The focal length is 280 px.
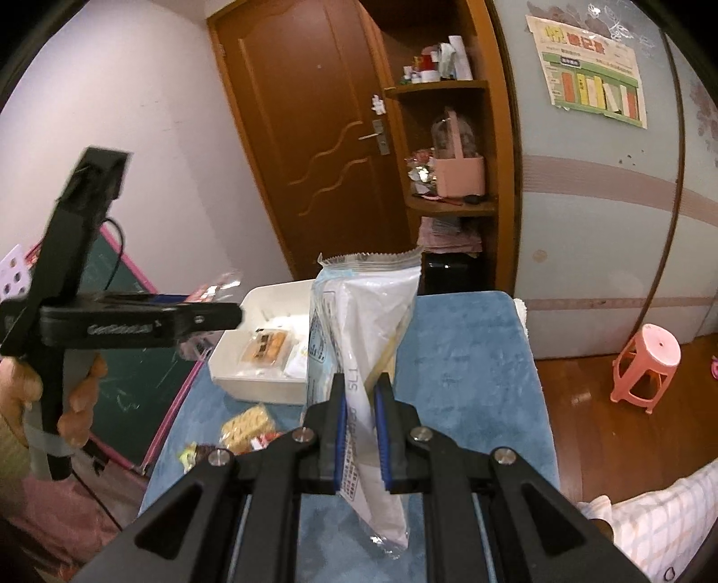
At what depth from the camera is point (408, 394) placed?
1.302ft

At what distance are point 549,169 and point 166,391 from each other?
1.29m

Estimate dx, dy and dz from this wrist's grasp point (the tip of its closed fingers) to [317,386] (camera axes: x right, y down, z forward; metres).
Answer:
(-0.025, 0.008, 0.023)

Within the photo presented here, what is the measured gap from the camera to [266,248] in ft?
5.24

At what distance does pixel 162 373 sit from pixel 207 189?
91.4 cm

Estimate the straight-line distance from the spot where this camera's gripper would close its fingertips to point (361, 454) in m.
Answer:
0.03

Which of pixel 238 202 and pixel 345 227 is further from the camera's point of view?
pixel 345 227

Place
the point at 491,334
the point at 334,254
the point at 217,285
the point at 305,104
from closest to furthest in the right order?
the point at 217,285 < the point at 491,334 < the point at 305,104 < the point at 334,254

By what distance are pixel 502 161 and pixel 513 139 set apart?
0.08 metres

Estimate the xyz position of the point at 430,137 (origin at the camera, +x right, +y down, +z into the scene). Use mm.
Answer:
(338, -818, 1092)

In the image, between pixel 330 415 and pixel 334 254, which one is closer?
pixel 330 415

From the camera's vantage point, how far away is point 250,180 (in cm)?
139.7

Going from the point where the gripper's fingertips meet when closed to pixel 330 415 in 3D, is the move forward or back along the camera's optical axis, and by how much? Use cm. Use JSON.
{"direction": "back", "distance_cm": 4.3}

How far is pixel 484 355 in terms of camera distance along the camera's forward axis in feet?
1.36

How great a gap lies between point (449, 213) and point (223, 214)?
42.70 inches

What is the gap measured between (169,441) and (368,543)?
0.42 m

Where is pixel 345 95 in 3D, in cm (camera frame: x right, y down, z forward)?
(-7.0, -104.8, 105.0)

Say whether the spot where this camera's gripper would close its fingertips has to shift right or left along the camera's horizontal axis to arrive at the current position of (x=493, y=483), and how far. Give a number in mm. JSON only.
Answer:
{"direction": "right", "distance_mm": 35}

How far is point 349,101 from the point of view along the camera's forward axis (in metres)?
1.07

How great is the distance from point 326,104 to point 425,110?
0.49 m

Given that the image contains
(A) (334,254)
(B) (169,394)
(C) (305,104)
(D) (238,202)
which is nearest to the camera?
(B) (169,394)

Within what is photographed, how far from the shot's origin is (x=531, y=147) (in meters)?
0.55

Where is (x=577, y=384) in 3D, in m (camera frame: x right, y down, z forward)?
(0.982, 0.340, 0.915)

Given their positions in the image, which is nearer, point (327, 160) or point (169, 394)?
point (169, 394)

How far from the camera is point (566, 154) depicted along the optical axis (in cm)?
51.8

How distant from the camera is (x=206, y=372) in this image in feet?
1.74

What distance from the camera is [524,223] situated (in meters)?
0.70
